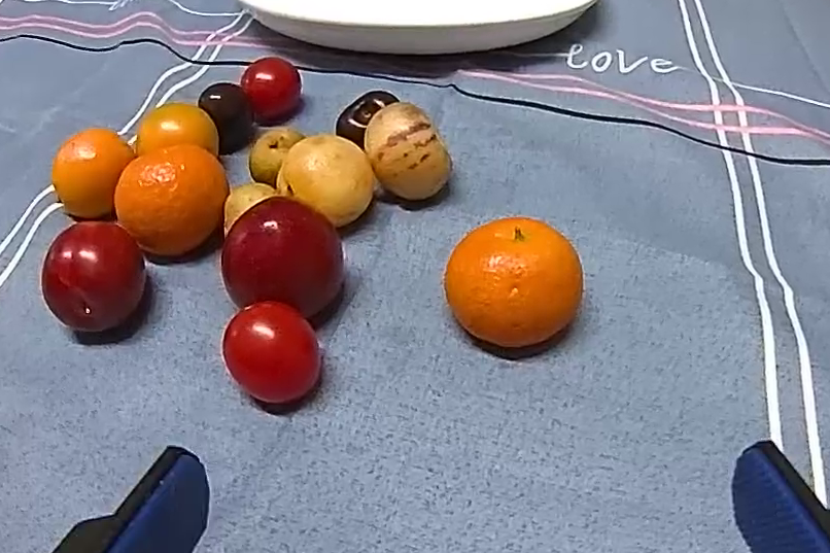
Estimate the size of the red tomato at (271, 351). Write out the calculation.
True span ≈ 3.1 cm
Opposite edges: (248, 305), (296, 400)
Span in the image = sqrt((296 - 248)^2 + (400 - 305)^2) = 106 px
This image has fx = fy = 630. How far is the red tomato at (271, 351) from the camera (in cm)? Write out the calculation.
Distance = focal length * true span / span in the image = 630 * 3.1 / 106 = 18.4 cm
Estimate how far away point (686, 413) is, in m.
0.189
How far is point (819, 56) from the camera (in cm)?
38.1
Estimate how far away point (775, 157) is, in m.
0.290
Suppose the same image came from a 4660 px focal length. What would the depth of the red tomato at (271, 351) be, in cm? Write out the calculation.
Distance = focal length * true span / span in the image = 4660 * 3.1 / 106 = 136.3 cm
